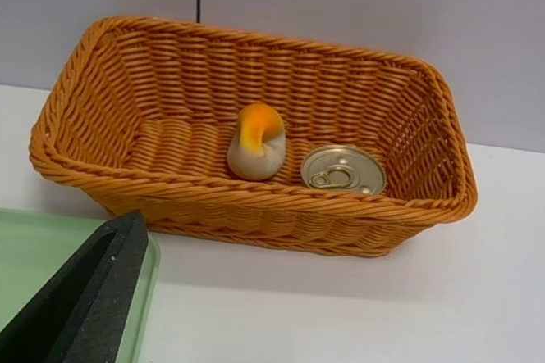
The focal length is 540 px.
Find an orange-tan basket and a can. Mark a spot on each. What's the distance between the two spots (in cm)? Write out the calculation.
Orange-tan basket: pixel (160, 80), depth ≈ 46.4 cm
Can: pixel (339, 166), depth ≈ 42.2 cm
Offset across the image ≈ 17.3 cm
Depth offset = 46.4 - 42.2 = 4.2 cm
Straight-line distance = √(offset across the image² + depth offset²) = √(17.3² + 4.2²) = 17.8 cm
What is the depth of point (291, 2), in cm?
43.8
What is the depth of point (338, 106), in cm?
48.6
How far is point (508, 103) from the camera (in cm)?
51.9
